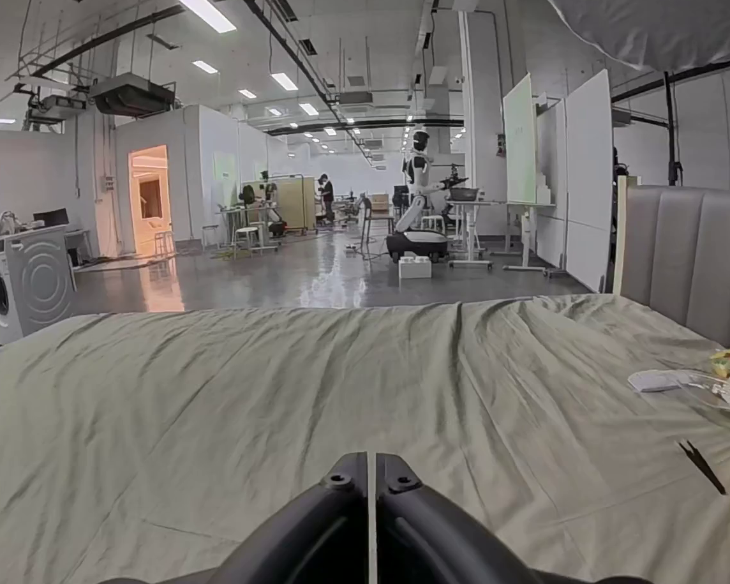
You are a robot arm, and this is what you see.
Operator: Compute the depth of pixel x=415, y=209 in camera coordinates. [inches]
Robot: Roughly 160.9 in.
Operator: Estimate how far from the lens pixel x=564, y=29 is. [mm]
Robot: Close to 5554 mm.
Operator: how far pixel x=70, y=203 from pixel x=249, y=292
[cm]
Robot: Roughly 583.0 cm in a straight line.
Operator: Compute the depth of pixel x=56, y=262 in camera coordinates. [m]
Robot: About 2.026 m from the camera.
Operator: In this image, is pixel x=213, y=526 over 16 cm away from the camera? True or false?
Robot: True
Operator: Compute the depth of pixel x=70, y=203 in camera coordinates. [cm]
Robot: About 586.7 cm from the camera.
